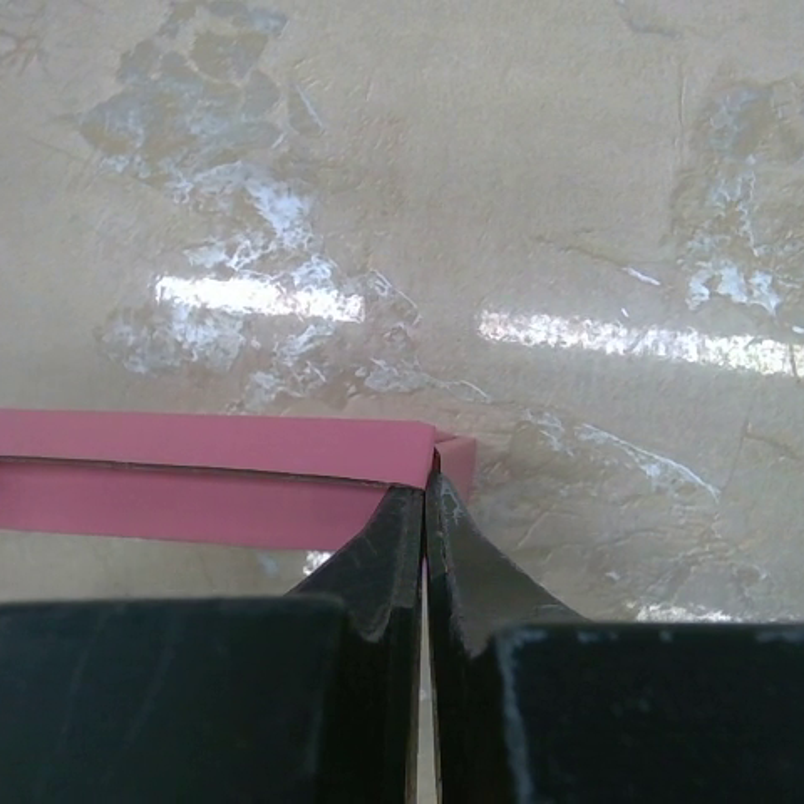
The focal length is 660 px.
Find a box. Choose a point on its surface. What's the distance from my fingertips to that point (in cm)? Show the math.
Where the fingertips would meet: pixel (424, 491), depth ≈ 14.9 cm
Box: pixel (183, 473), depth ≈ 16.1 cm
Ahead = object depth - fingertip depth = 16.1 - 14.9 = 1.2 cm
Right of the fingertips ≈ -5.9 cm
Down from the fingertips ≈ -0.3 cm
Distance = √(ahead² + right² + down²) = √(1.2² + (-5.9)² + (-0.3)²) = 6.0 cm
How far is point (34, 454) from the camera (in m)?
0.156
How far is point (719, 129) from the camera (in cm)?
22.0
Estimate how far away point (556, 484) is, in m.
0.226
